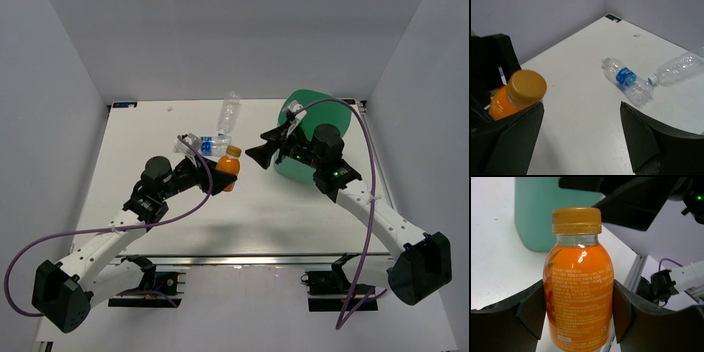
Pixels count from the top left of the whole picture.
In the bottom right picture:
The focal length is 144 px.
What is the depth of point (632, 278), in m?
0.602
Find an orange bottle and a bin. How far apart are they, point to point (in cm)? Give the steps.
Orange bottle: pixel (578, 286), depth ≈ 10.1 cm
Bin: pixel (538, 213), depth ≈ 34.0 cm
Offset across the image ≈ 17.5 cm
Depth offset = 34.0 − 10.1 = 23.9 cm
Straight-line distance = √(offset across the image² + depth offset²) = √(17.5² + 23.9²) = 29.6 cm
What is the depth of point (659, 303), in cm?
56.6
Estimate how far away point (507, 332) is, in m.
0.067
